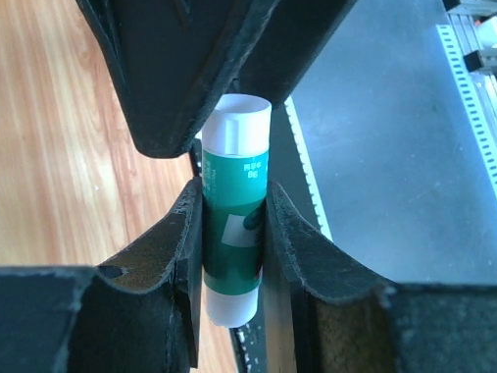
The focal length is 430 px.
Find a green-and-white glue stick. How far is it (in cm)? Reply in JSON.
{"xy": [236, 128], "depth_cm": 11.1}
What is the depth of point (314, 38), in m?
0.128
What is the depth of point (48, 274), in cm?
3.4
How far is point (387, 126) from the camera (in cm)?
53.5
